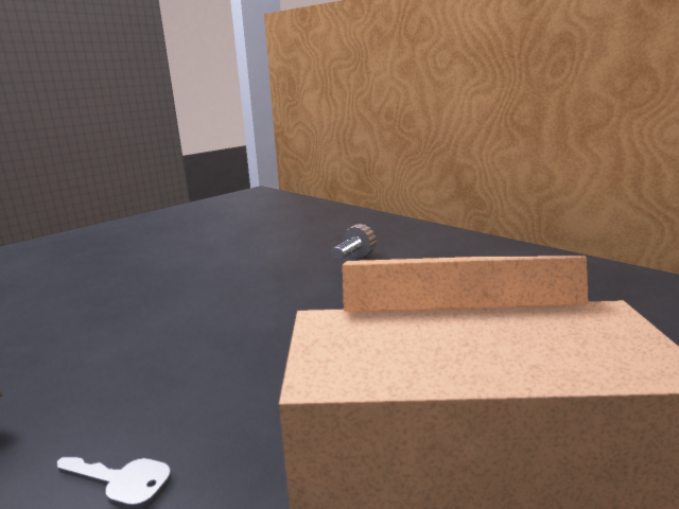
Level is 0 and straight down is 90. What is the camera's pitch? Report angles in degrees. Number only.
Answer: 21
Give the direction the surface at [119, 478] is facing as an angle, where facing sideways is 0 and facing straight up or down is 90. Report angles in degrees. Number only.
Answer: 87
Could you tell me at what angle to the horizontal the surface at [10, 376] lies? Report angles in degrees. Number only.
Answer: 0
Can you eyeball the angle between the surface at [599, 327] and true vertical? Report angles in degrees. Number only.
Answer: 90
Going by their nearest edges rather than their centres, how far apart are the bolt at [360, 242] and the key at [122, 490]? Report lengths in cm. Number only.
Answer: 22.7
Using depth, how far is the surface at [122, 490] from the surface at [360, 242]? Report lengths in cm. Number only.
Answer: 27.2
